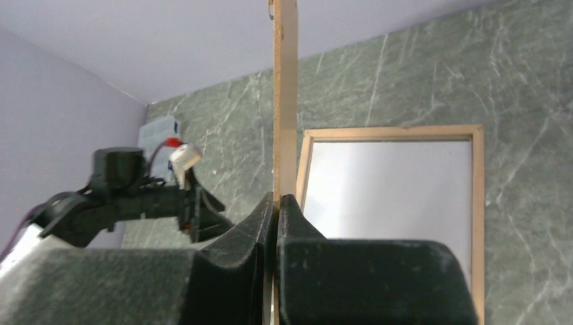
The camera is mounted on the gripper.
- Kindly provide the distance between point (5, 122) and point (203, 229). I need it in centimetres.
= 56.7
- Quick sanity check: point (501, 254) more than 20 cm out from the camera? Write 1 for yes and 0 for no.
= 1
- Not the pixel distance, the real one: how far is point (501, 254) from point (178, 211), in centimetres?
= 52.0
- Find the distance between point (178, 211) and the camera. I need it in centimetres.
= 49.9
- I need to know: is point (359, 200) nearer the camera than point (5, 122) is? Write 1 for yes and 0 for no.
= 1
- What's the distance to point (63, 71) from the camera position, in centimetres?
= 78.8
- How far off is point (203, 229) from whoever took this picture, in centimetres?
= 50.6
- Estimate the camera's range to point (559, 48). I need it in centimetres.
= 49.0
